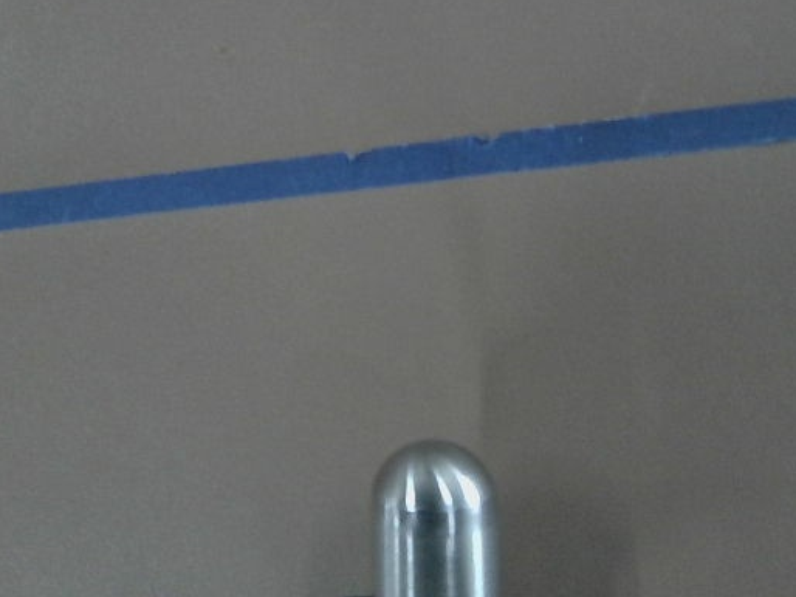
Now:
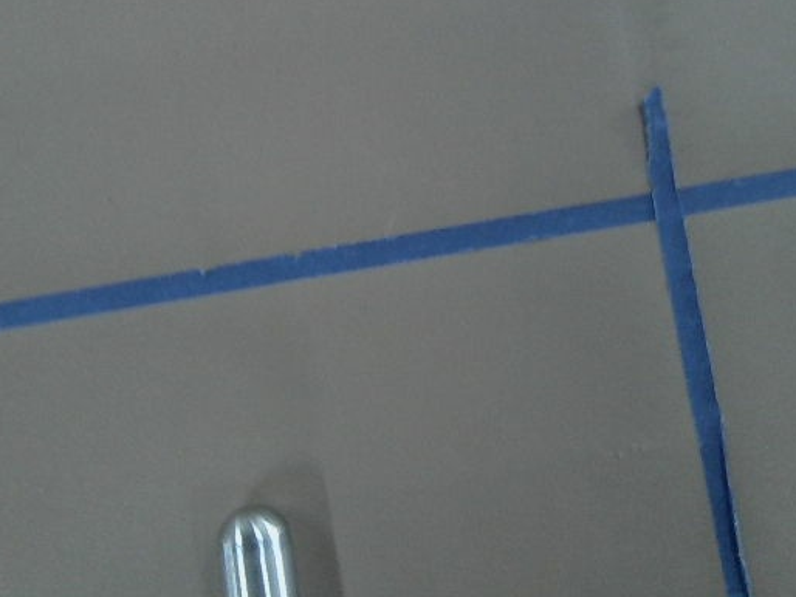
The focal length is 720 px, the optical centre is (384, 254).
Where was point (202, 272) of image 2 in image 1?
[349, 157]
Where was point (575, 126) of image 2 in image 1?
out of view
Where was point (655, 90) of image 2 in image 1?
out of view
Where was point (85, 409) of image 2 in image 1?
[177, 341]
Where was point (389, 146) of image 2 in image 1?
out of view
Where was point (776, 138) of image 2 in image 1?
out of view
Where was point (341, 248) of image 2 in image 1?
[561, 129]
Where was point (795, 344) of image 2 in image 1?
out of view
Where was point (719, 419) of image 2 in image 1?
out of view
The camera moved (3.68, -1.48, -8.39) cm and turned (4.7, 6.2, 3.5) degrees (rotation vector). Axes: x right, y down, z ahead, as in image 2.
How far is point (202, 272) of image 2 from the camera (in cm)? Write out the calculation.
Match in image 1: (349, 157)
Lens distortion: small
Without the rotation = (349, 157) rotated by (-4.7, -6.2, -3.5) degrees = (267, 221)
Parallax in x = 267 - 202 = 65 px
Pixels from centre = 267 - 384 = -117 px
Depth = (focal length * move right - pixels from centre * move ahead) / parallax = (720 * 3.68 - (-117) * (-8.39)) / 65 = (2649.6 - 981.63) / 65 = 1667.97 / 65 = 25.7 cm
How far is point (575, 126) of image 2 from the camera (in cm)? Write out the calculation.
Match in image 1: out of view, so can't triangulate
Depth: about 25.8 cm
